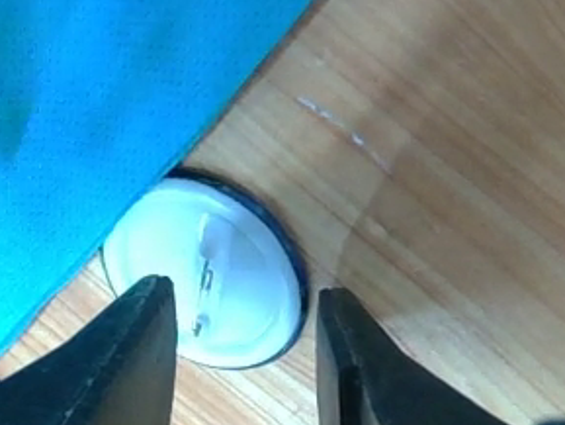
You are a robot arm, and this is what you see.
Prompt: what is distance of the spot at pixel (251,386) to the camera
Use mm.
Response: roughly 171 mm

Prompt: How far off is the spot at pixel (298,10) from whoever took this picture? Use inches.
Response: roughly 4.8 in

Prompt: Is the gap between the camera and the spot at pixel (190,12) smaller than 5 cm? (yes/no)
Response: no

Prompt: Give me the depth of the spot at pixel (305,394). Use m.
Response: roughly 0.166 m

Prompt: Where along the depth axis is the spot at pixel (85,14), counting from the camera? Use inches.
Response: roughly 5.2 in

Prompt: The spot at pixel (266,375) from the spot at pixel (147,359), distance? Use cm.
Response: roughly 5.2 cm

